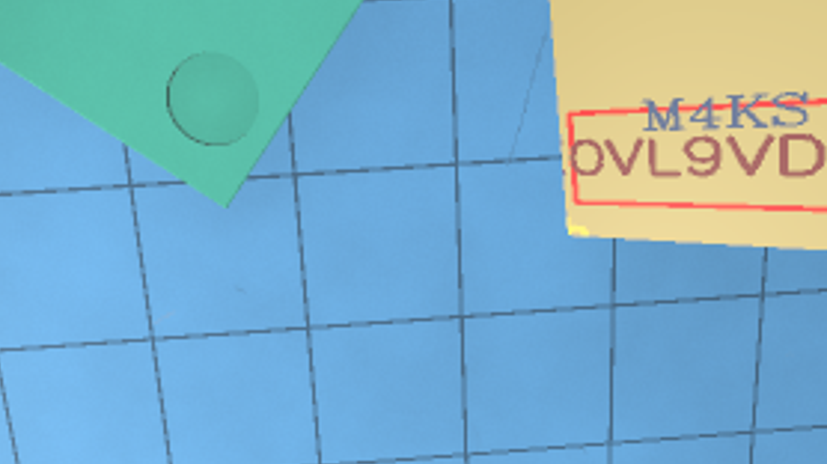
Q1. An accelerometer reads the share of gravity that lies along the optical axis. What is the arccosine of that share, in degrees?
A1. 14

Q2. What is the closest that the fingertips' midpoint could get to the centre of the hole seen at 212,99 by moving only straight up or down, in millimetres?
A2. 74

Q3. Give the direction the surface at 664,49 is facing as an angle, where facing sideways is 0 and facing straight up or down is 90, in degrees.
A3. 47

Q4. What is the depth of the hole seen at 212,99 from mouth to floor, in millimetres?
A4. 3

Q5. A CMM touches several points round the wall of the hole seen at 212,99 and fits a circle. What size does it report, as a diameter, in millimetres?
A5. 21

